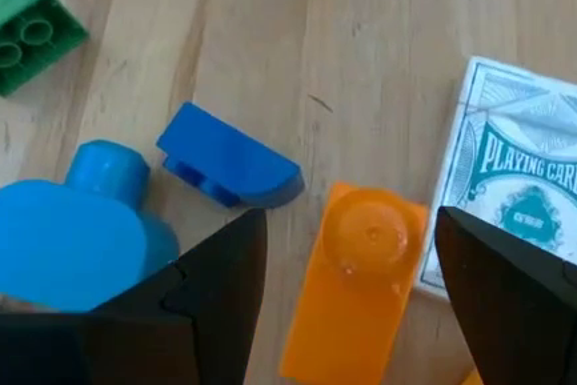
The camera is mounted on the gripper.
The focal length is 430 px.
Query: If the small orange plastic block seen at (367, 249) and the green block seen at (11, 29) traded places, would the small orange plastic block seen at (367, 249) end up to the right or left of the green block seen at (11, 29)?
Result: left
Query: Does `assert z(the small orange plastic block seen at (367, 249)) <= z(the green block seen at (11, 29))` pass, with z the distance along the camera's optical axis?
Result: yes
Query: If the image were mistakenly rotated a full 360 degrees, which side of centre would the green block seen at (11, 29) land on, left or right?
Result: left
